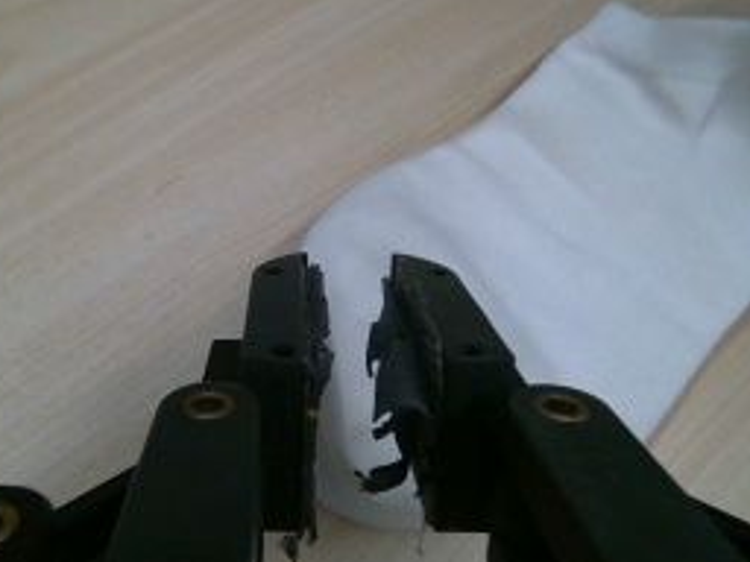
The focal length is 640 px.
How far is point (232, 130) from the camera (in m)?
0.168
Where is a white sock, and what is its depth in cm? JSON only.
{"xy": [640, 191], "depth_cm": 17.0}
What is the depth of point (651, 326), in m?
0.150
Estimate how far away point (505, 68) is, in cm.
19.8
